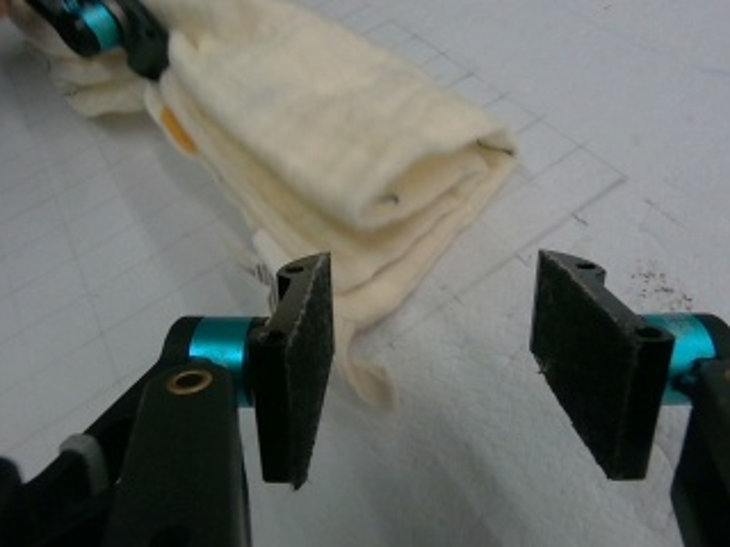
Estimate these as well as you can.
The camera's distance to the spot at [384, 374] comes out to 13.7 centimeters.
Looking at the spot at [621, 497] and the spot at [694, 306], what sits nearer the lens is the spot at [621, 497].
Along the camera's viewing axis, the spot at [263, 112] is 13.4 centimeters out.
